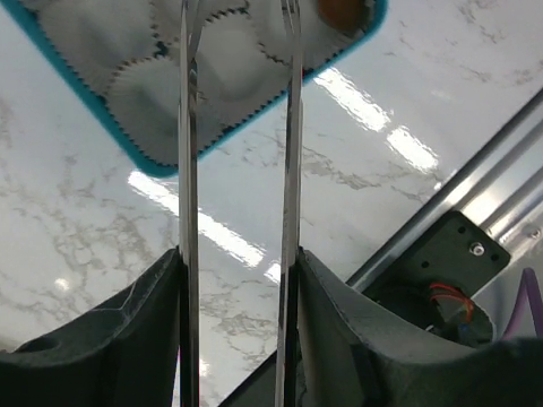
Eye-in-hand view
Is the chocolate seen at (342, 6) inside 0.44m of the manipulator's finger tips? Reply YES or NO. YES
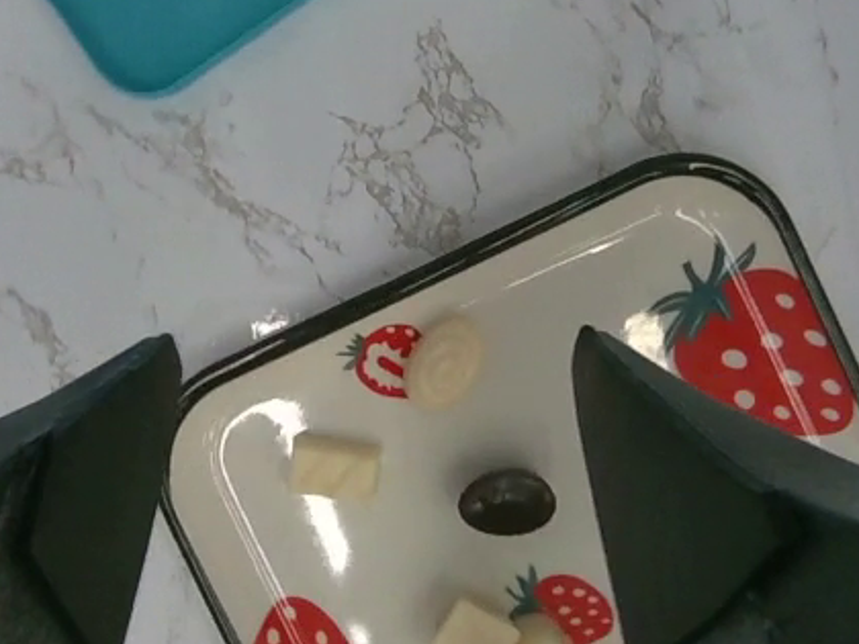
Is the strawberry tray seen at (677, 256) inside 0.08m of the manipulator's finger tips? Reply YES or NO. NO
